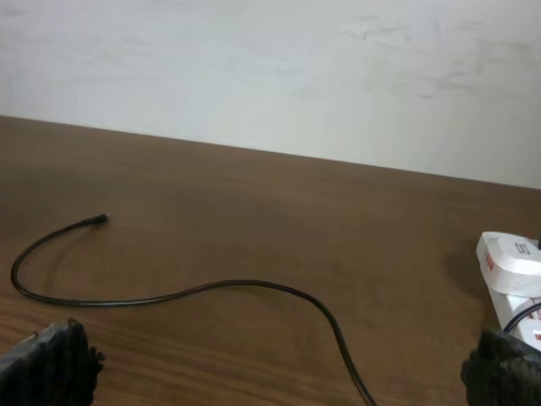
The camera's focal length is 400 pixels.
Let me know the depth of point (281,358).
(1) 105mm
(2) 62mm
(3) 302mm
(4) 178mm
(3) 302mm
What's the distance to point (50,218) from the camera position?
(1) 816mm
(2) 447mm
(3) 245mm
(2) 447mm
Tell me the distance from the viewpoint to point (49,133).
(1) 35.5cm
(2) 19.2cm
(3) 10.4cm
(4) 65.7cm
(4) 65.7cm
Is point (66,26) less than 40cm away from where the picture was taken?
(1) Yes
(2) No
(2) No
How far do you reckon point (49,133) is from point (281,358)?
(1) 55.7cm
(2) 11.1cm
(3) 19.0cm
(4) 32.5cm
(1) 55.7cm
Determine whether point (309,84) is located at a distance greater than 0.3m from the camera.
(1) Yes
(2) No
(1) Yes
